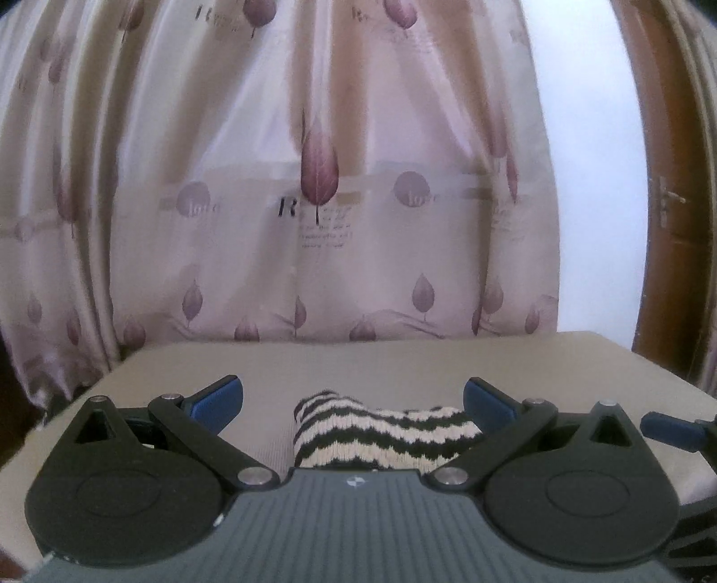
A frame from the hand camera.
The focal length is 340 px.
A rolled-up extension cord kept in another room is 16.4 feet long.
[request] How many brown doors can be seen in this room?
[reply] One door
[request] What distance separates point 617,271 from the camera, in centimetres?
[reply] Approximately 76.0 centimeters
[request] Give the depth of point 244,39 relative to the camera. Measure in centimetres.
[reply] Approximately 54.3 centimeters
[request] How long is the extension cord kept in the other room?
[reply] 16.4 feet
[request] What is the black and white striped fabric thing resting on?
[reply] The striped fabric thing is on the beige surface.
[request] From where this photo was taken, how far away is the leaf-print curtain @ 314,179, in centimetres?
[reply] Approximately 58.3 centimeters
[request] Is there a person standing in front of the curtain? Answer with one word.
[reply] No
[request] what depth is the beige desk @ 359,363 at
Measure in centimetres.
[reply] Approximately 61.1 centimeters
